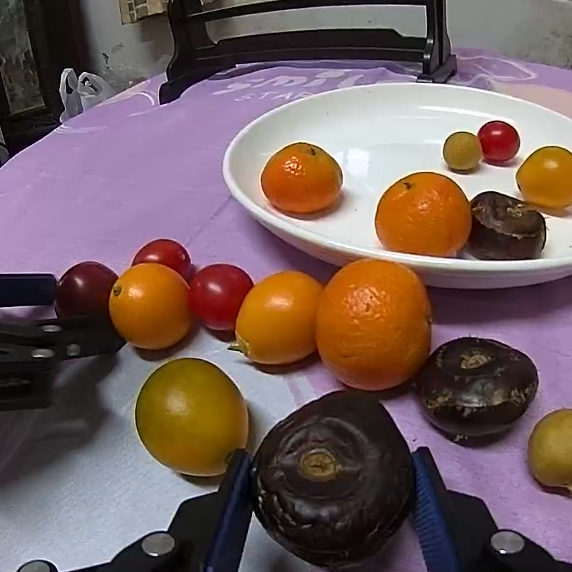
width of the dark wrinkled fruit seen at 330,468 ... 0.042 m
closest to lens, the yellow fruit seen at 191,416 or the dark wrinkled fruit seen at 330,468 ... The dark wrinkled fruit
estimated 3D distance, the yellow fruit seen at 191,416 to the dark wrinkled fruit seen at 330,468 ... 0.049 m
